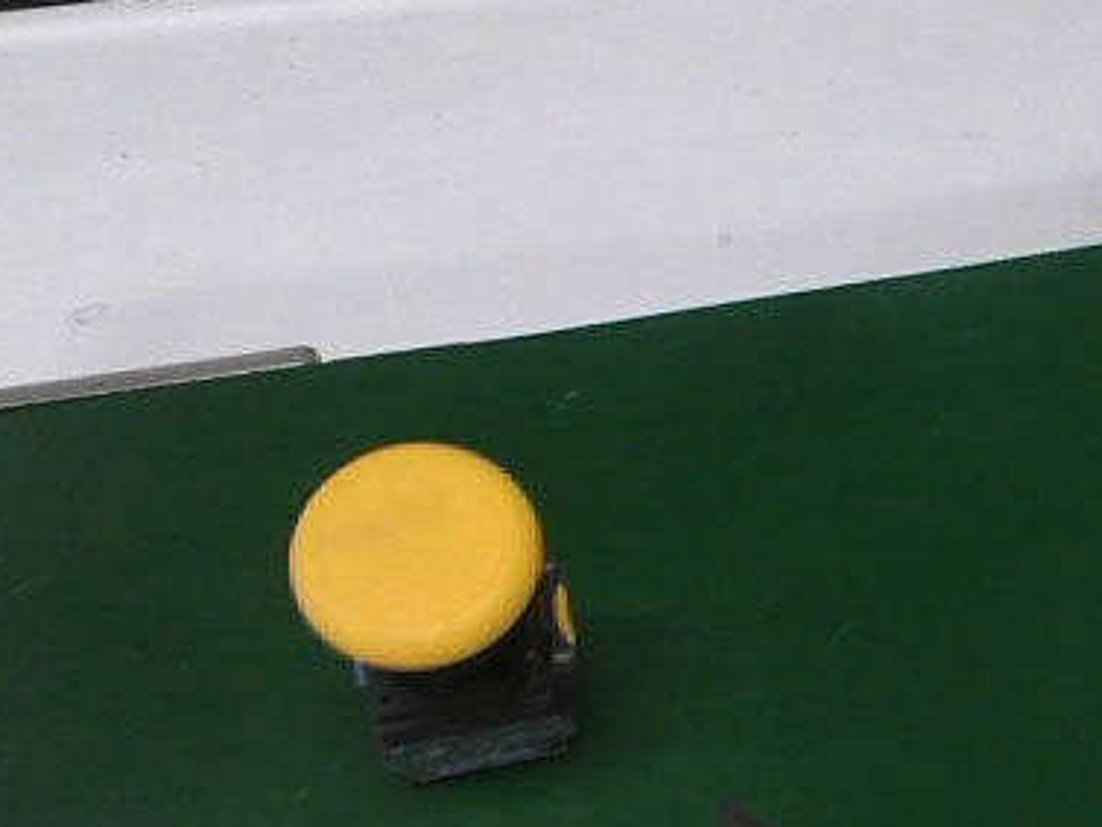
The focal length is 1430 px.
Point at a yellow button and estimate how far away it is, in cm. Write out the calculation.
Location: (413, 550)
Edges: (307, 502), (521, 610)
Span in pixels = √((521 − 307)² + (610 − 502)²) = 240 px
True span ≈ 3.9 cm
Distance from the camera = focal length × true span / span in pixels = 1430 × 3.9 / 240 = 23.2 cm
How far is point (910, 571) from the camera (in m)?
0.30
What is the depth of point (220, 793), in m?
0.28
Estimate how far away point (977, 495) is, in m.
0.31
